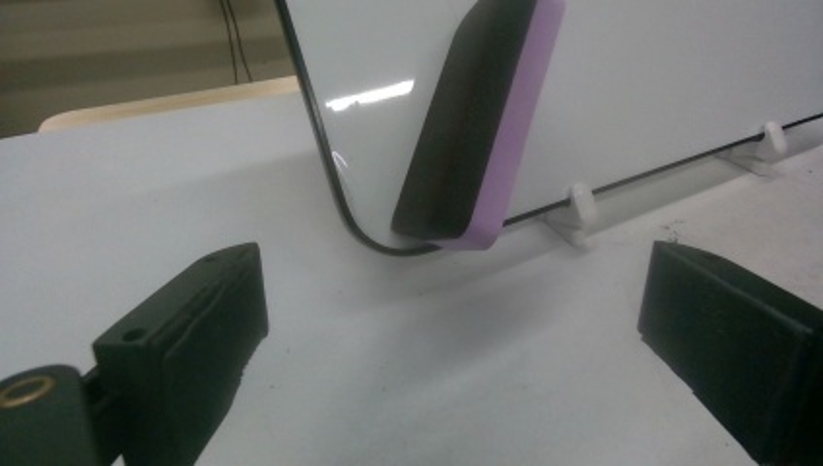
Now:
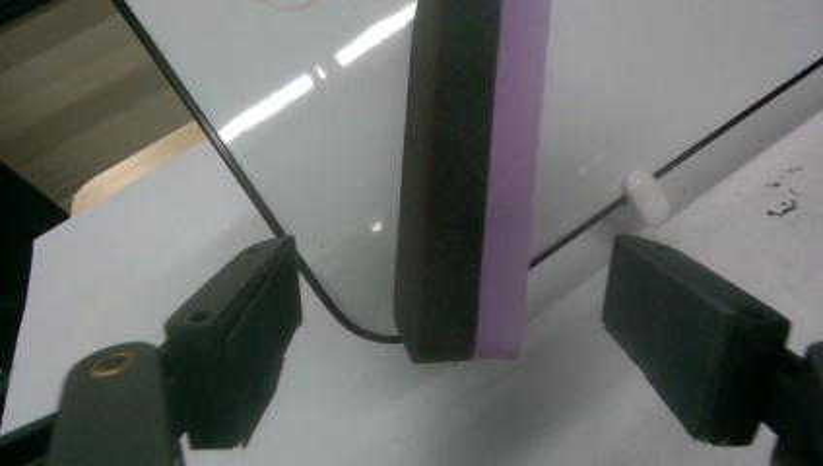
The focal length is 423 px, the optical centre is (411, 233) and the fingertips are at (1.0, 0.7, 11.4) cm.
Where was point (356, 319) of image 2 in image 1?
[360, 223]
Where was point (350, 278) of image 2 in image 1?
[364, 189]
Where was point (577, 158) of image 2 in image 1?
[543, 160]
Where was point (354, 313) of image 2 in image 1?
[360, 218]
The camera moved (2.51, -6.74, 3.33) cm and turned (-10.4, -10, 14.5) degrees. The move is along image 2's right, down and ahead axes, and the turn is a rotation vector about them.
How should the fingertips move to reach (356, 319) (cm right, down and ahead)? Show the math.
Match in image 1: (360, 223)
Lens distortion: small
Corrected for the turn = (360, 223) rotated by (10.4, 10, -14.5) degrees = (423, 150)
Parallax in y = 150 - 319 = -169 px
Pixels from centre = 150 - 233 = -83 px
Depth = (focal length · move down - pixels from centre · move ahead) / parallax = (423 · (-6.74) - (-83) · 3.33) / (-169) = (-2851.02 - (-276.39)) / (-169) = -2574.63 / (-169) = 15.2 cm
Right of the camera = (x - centre x) · depth / focal length = (356 - 411) · 15.2 / 423 = -2.0 cm
Down from the camera = (y - centre y) · depth / focal length = (319 - 233) · 15.2 / 423 = 3.1 cm
From the fingertips = (right, down, depth) - fingertips = (-2.0, 3.1, 15.2) - (1.0, 0.7, 11.4) = (-3.0, 2.4, 3.8) cm
Between the fingers? no
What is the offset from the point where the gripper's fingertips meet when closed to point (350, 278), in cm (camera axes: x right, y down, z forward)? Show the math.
Match in image 1: (364, 189)
Lens distortion: small
Corrected for the turn = (364, 189) rotated by (10.4, 10, -14.5) degrees = (417, 115)
Parallax in y = 115 - 278 = -163 px
Pixels from centre = 115 - 233 = -118 px
Depth = (focal length · move down - pixels from centre · move ahead) / parallax = (423 · (-6.74) - (-118) · 3.33) / (-163) = (-2851.02 - (-392.94)) / (-163) = -2458.08 / (-163) = 15.1 cm
Right of the camera = (x - centre x) · depth / focal length = (350 - 411) · 15.1 / 423 = -2.2 cm
Down from the camera = (y - centre y) · depth / focal length = (278 - 233) · 15.1 / 423 = 1.6 cm
From the fingertips = (right, down, depth) - fingertips = (-2.2, 1.6, 15.1) - (1.0, 0.7, 11.4) = (-3.2, 0.9, 3.7) cm
Between the fingers? no
